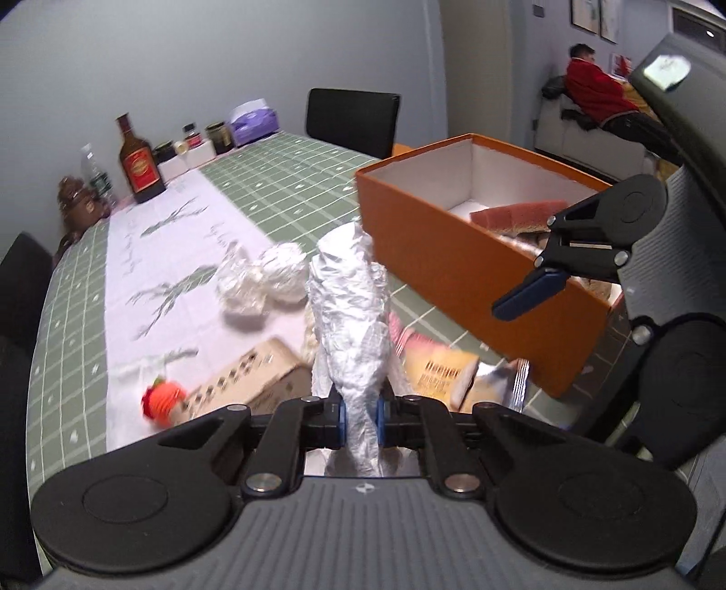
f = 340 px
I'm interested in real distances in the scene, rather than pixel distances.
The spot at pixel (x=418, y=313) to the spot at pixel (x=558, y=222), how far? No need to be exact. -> 20 cm
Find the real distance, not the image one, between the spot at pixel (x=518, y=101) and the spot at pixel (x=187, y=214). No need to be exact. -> 233 cm
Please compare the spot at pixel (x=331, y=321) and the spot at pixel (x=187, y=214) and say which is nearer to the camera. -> The spot at pixel (x=331, y=321)
